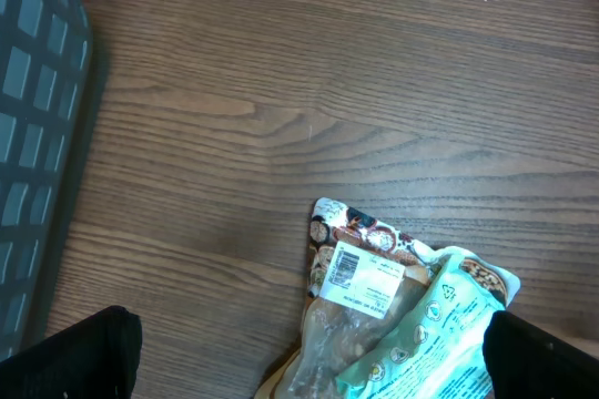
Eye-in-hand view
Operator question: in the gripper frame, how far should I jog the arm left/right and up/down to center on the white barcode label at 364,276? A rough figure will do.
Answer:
38 mm to the right, then 79 mm down.
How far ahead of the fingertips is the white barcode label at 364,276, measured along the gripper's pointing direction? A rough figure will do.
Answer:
123 mm.
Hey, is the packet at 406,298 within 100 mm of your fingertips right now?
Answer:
No.
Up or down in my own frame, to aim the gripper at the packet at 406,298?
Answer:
Down.
